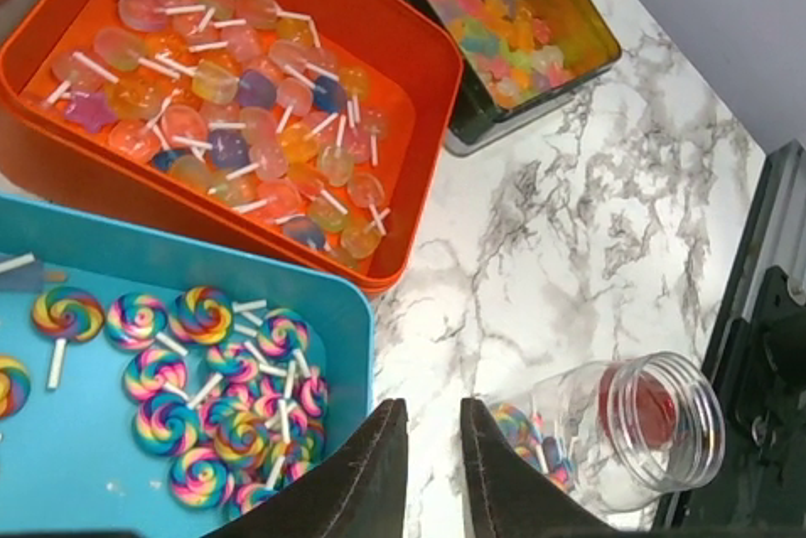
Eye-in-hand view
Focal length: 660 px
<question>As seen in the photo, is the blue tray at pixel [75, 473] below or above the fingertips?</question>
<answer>below</answer>
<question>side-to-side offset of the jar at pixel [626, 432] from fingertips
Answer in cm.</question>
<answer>right by 7.6 cm</answer>
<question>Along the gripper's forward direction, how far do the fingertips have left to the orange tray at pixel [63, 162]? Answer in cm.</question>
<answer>approximately 14.0 cm</answer>
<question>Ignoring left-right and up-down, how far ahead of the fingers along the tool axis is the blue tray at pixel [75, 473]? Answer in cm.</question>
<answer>approximately 4.4 cm</answer>
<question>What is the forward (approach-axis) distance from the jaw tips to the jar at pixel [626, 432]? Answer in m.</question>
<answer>approximately 0.064 m</answer>
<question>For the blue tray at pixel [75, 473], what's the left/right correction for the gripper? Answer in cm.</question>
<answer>left by 14.9 cm</answer>
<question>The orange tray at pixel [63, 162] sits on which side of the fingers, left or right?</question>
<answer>left</answer>
